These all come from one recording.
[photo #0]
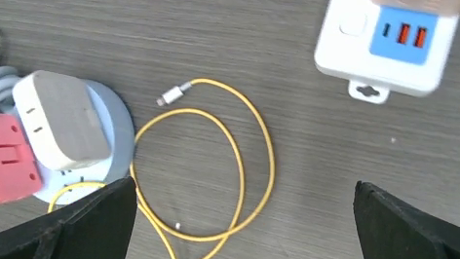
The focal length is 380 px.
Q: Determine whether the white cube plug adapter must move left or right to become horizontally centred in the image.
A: Right.
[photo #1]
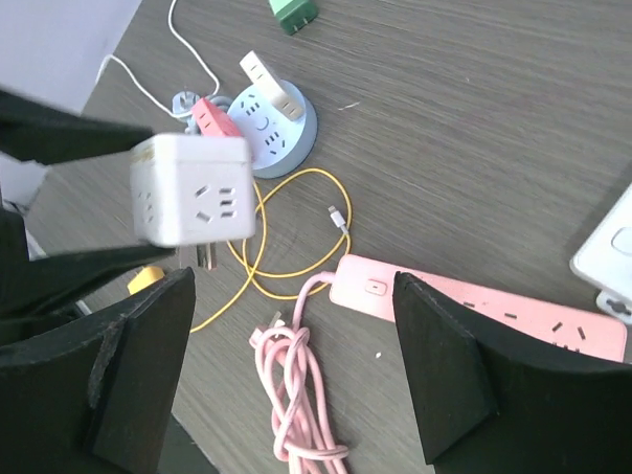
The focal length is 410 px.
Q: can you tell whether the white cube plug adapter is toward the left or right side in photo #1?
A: Left.
